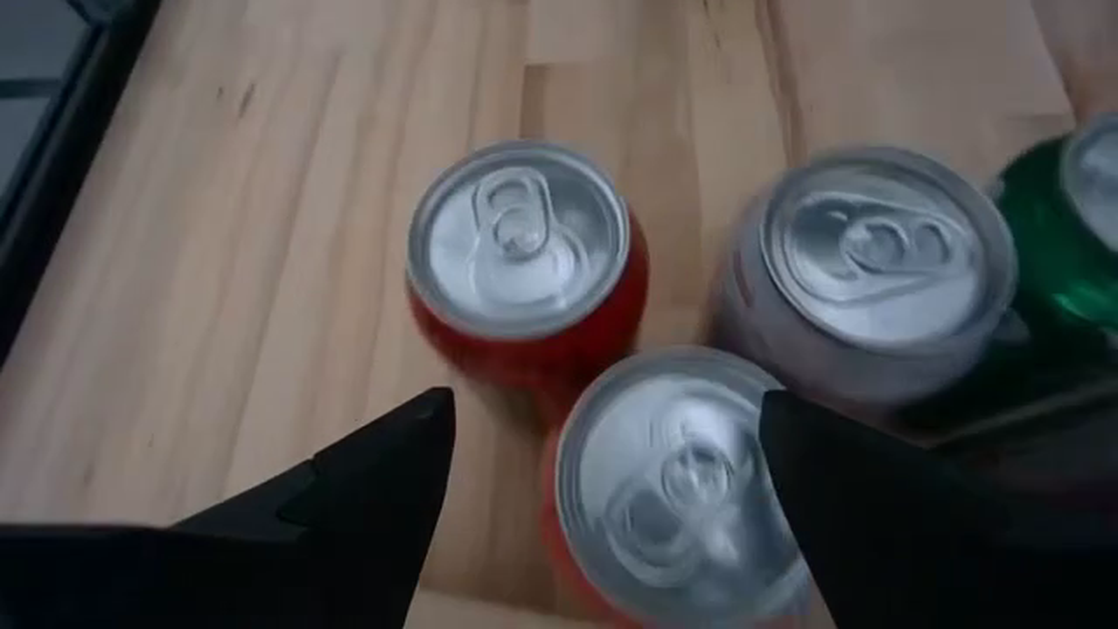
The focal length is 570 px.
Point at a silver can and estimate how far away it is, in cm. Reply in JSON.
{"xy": [867, 282], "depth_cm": 13.0}
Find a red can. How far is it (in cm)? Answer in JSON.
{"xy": [526, 238], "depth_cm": 14.0}
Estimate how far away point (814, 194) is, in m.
0.140
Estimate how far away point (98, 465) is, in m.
0.253
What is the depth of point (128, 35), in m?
0.352
